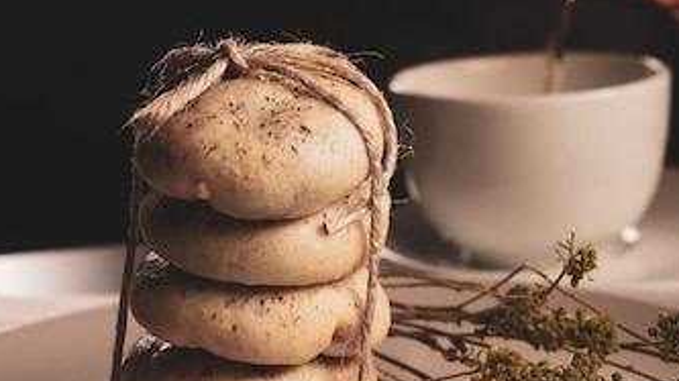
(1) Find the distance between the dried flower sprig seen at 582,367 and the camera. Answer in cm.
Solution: ~61.2 centimeters.
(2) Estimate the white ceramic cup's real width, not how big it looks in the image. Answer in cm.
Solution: ~9.2 centimeters.
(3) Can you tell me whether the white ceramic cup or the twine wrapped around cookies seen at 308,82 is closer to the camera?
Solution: The twine wrapped around cookies.
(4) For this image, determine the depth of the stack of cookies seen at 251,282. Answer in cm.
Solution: ~58.3 centimeters.
